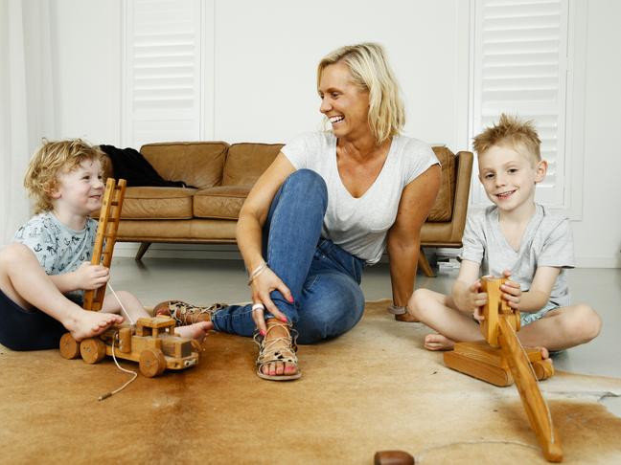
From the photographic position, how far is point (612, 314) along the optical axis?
2.05 m

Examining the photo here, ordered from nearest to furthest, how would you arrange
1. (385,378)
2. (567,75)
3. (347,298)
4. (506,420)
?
(506,420), (385,378), (347,298), (567,75)

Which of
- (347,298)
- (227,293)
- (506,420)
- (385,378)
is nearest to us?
(506,420)

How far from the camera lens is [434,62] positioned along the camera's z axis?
388cm

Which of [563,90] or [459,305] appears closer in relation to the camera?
[459,305]

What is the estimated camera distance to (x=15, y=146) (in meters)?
3.75

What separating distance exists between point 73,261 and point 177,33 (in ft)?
10.1

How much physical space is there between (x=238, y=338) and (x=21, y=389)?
596 millimetres

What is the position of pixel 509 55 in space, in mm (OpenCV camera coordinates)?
(1345, -1196, 3812)

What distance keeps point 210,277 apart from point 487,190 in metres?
1.89

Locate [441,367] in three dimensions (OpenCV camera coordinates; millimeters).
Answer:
(306, 317, 1317)

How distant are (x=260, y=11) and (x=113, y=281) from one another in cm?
232

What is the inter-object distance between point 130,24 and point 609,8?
3349 mm

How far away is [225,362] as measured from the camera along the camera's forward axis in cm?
134

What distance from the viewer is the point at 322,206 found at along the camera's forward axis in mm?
1394

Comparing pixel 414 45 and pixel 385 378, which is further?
pixel 414 45

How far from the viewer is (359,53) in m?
1.48

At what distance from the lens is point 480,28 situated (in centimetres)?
382

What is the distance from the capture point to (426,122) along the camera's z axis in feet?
12.8

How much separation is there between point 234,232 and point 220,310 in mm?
1443

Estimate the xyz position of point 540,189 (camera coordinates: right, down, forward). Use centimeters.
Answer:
(156, -29, 381)

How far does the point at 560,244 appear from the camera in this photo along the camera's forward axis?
133 cm

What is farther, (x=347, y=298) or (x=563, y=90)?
(x=563, y=90)
